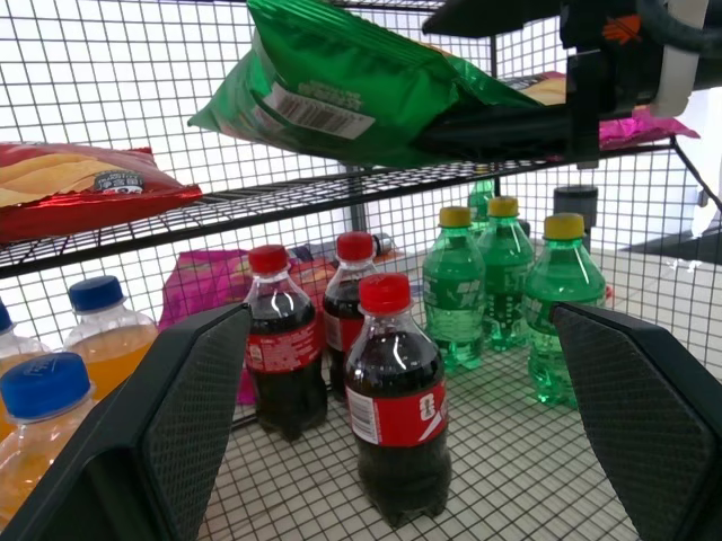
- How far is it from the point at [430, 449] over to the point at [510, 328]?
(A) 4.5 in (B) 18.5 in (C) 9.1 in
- (C) 9.1 in
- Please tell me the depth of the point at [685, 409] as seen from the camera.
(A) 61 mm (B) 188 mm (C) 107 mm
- (A) 61 mm
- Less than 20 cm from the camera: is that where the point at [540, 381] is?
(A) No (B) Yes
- (A) No
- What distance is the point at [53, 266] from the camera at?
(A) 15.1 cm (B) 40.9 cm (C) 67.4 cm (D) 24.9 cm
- (A) 15.1 cm
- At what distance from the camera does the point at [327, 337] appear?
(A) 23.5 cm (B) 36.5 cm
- (B) 36.5 cm
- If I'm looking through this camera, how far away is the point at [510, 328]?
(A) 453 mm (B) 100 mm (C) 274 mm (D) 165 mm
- (A) 453 mm
